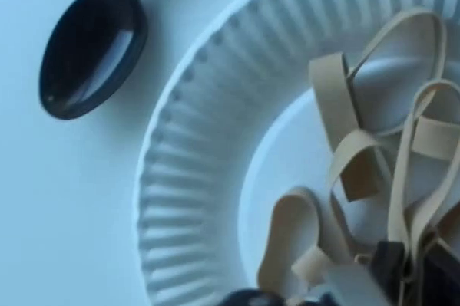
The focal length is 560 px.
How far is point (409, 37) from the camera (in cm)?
21.4
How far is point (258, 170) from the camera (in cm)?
23.6
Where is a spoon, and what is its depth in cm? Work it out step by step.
Position in the image: (97, 42)
Endpoints: (76, 0), (147, 35)
Span in the image = sqrt((147 - 76)**2 + (35 - 0)**2) = 79 px
Physical span ~ 3.2 cm
Distance from the camera = focal length * physical span / span in the image = 560 * 3.2 / 79 = 22.7 cm
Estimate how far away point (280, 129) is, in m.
0.23
